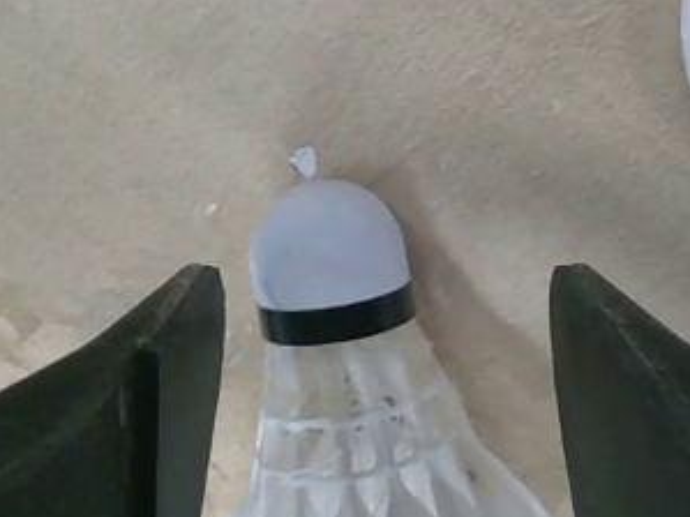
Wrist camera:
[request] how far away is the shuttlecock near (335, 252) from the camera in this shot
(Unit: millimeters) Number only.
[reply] 165
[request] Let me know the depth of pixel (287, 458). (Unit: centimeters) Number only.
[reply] 16.6
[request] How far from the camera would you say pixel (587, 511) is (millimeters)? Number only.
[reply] 122
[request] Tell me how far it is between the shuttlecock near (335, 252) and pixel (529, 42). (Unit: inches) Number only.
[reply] 1.8
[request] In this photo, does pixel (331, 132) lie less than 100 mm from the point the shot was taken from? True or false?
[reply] False.
